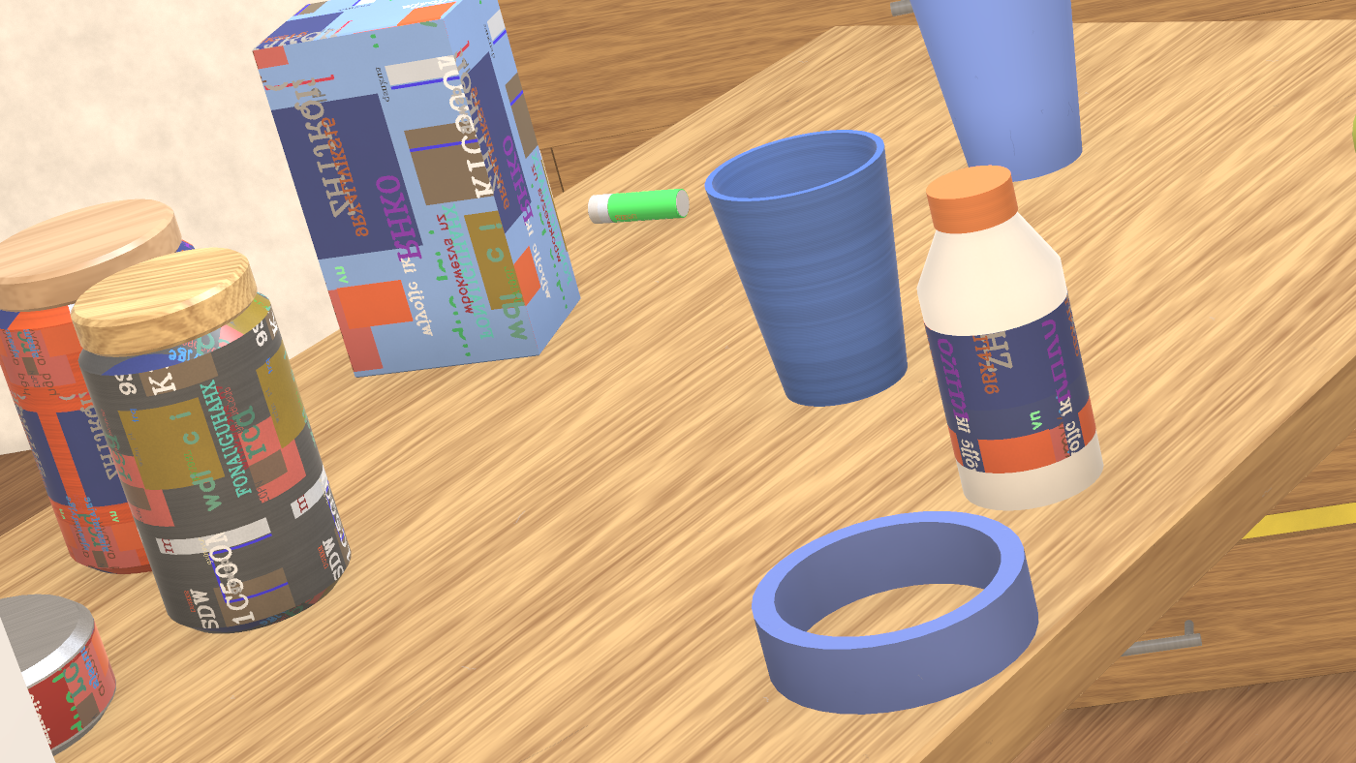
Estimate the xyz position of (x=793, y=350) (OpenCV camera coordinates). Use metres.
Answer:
(0.046, -0.012, 1.125)

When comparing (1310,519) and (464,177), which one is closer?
(464,177)

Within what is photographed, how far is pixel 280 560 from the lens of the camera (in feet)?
3.483

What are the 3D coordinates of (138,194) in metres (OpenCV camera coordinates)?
(-0.691, -0.240, 3.648)

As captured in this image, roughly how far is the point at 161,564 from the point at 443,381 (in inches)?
8.88

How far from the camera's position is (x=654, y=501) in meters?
1.091

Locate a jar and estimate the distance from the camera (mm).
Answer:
(210, 441), 1039 mm

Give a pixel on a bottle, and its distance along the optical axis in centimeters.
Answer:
(1004, 348), 98.3 centimeters

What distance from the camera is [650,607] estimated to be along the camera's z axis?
1.009 m

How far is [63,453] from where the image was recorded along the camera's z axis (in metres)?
1.128

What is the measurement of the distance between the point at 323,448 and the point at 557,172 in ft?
4.388

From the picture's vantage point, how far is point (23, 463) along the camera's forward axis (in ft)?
12.434

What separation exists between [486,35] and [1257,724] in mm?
1414

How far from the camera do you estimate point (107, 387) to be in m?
1.037

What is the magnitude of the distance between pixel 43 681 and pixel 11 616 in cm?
5.5

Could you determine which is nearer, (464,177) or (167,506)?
(167,506)

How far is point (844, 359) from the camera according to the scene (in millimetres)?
1122

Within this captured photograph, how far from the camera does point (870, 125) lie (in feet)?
4.746

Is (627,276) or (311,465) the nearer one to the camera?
(311,465)
